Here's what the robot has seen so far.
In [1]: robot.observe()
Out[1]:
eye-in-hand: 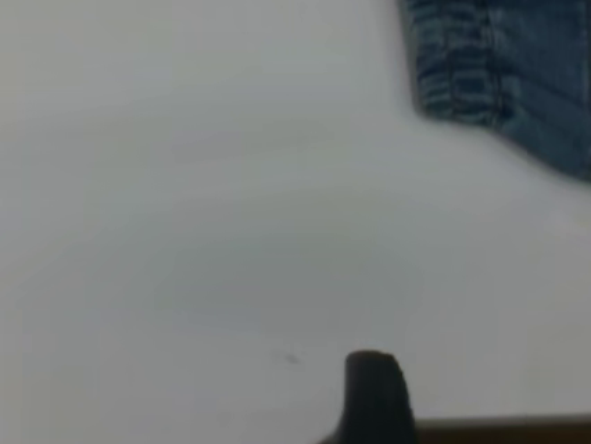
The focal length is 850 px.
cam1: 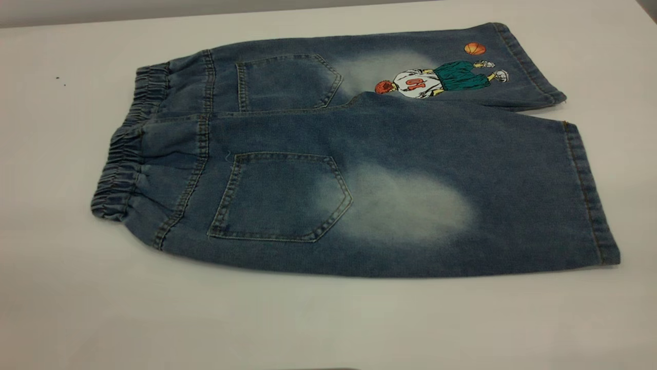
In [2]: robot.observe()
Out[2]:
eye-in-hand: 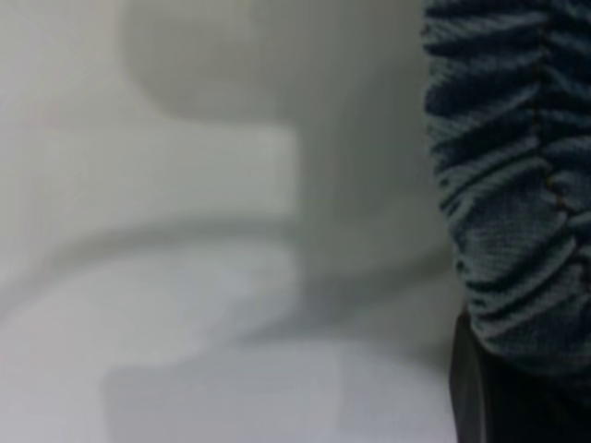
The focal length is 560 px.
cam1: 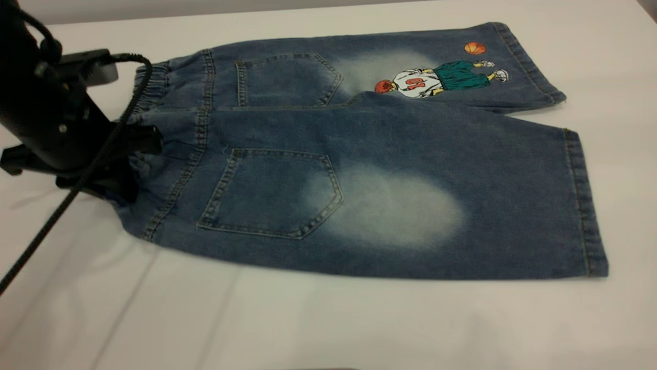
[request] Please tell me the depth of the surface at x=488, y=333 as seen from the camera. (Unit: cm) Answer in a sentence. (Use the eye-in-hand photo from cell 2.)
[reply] In camera coordinates, the surface at x=488, y=333 has a depth of 10.4 centimeters.
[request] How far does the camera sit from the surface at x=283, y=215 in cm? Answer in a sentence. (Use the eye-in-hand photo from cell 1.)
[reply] In camera coordinates, the surface at x=283, y=215 has a depth of 43.4 centimeters.
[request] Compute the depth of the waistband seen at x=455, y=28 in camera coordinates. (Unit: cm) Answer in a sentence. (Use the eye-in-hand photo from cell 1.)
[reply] In camera coordinates, the waistband seen at x=455, y=28 has a depth of 46.5 centimeters.
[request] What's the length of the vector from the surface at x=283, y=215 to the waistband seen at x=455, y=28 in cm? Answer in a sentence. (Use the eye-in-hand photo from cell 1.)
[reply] The segment joining the surface at x=283, y=215 and the waistband seen at x=455, y=28 has a length of 14.1 centimeters.
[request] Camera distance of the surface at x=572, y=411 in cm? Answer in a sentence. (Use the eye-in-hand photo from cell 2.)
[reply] Relative to the camera, the surface at x=572, y=411 sits at a depth of 9.6 centimeters.
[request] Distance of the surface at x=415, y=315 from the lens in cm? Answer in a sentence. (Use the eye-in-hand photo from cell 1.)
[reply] From where the picture was taken, the surface at x=415, y=315 is about 40.8 centimeters away.
